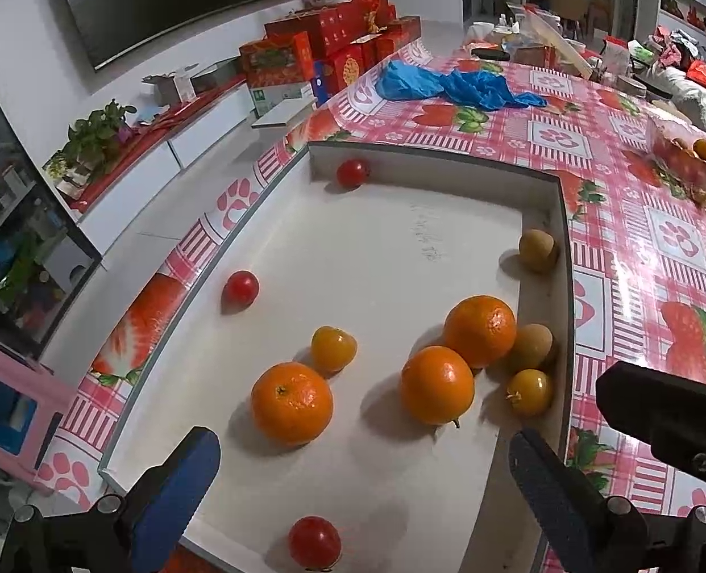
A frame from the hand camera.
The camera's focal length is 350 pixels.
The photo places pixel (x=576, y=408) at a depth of 6.1 in.
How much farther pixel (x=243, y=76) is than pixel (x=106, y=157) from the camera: 17.2 in.
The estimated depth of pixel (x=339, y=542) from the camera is 4.8 in.
